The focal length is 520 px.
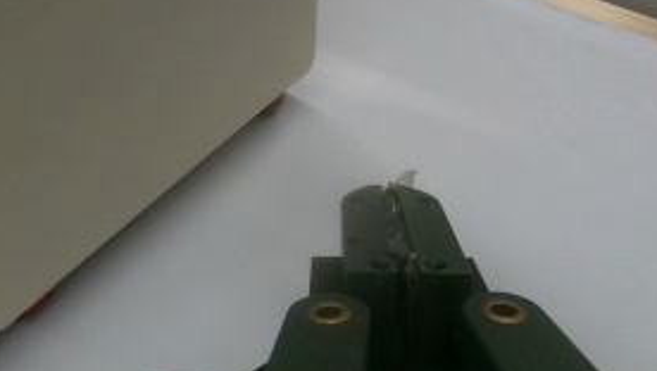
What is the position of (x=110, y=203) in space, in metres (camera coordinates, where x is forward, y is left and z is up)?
(0.155, 0.065, -0.005)

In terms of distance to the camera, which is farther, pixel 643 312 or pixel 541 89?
pixel 541 89

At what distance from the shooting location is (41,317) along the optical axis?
164 millimetres

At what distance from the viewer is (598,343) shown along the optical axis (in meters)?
0.17

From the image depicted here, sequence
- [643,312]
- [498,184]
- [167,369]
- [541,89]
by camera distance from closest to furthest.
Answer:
[167,369] → [643,312] → [498,184] → [541,89]

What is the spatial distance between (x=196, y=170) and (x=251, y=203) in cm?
2.8

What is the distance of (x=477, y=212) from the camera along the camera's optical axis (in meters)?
0.20

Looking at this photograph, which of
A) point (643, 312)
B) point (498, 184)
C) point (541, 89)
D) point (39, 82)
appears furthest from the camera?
point (541, 89)

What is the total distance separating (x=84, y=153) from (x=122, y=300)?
0.06 m

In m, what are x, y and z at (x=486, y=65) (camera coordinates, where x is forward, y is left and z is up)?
(0.269, -0.083, 0.063)

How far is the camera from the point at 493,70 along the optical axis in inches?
10.49

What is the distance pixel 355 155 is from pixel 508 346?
0.520ft

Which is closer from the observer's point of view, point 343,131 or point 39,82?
point 39,82

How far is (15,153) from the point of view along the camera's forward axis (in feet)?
0.39

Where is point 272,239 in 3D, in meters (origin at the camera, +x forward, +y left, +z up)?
(0.189, 0.020, -0.020)

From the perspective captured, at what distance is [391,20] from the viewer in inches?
11.44

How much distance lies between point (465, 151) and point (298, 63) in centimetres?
8.1

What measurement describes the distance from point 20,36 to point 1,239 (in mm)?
50

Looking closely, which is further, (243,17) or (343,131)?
(343,131)

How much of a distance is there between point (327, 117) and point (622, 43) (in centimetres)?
18.5

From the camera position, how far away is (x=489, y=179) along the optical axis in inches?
8.49

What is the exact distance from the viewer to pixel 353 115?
23.6cm

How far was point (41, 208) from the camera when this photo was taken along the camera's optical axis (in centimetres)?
13.3
